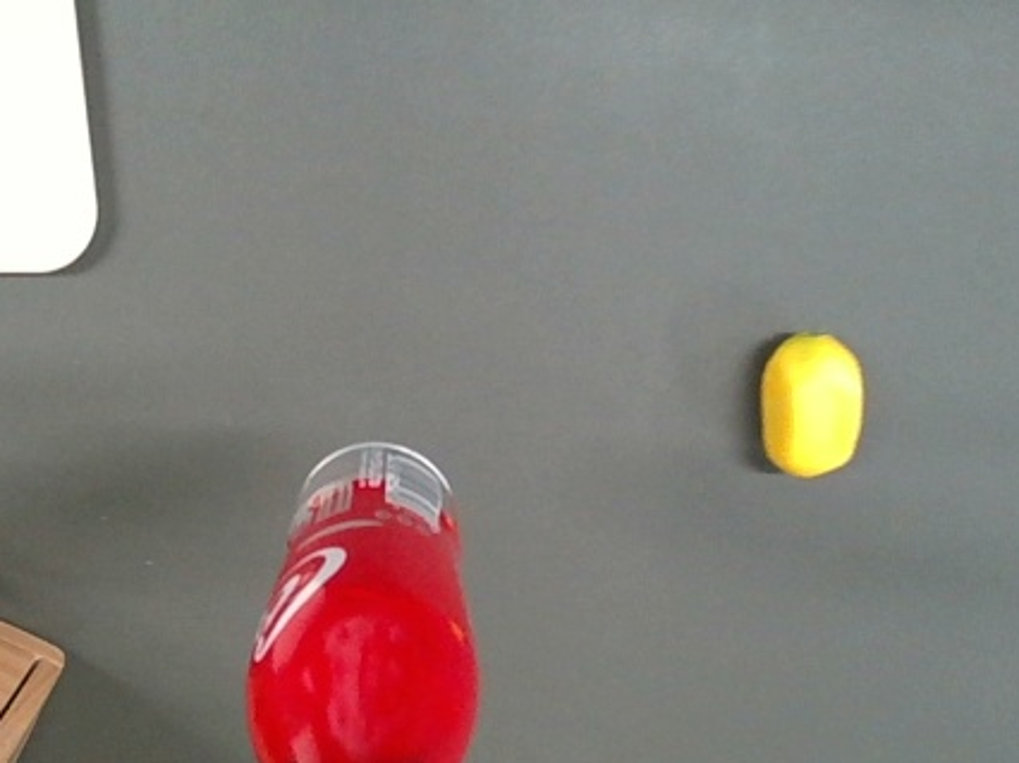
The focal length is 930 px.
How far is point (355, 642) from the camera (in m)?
0.180
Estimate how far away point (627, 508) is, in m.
0.561
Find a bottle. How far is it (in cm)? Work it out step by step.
Pixel: (364, 666)
Edges: (254, 743), (467, 743)
Apparent size = 467 − 254 = 213 px
Physical size ≈ 4.1 cm
Depth = focal length × physical size ÷ apparent size = 930 × 4.1 ÷ 213 = 17.9 cm
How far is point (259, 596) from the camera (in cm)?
57.7
